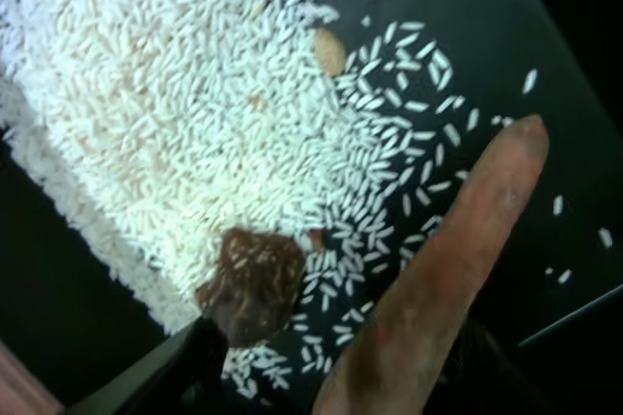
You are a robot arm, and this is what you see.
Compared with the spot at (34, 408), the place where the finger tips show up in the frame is higher.
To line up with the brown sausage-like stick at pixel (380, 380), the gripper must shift right.
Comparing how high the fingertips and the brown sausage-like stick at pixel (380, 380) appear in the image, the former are higher.
